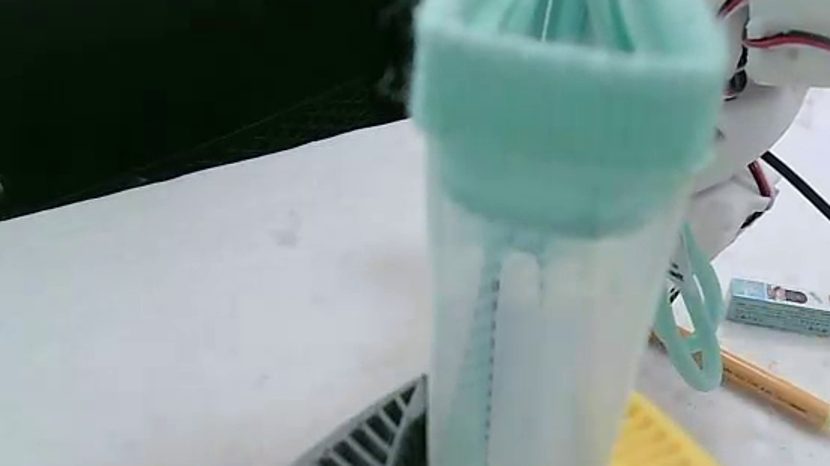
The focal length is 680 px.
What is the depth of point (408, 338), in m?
0.32
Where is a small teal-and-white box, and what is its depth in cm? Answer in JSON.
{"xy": [758, 304], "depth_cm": 31.1}
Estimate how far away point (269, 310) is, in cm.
34.0
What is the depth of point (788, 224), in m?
0.38
